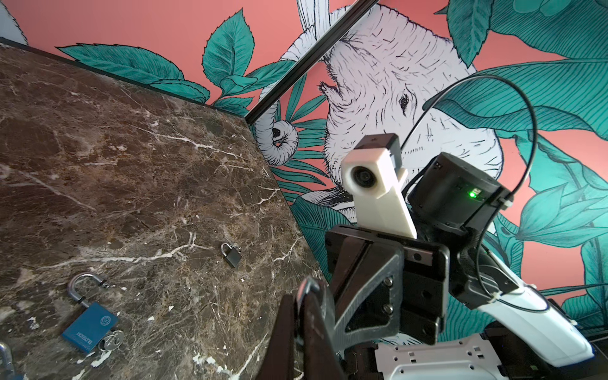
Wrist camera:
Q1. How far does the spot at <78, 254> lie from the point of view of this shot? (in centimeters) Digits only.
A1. 27.6

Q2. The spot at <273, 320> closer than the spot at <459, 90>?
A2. Yes

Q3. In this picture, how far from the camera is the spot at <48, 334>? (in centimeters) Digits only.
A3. 22.8

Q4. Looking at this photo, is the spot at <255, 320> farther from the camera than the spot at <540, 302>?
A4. Yes

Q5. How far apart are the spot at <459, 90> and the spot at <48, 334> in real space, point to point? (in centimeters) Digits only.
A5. 88.3

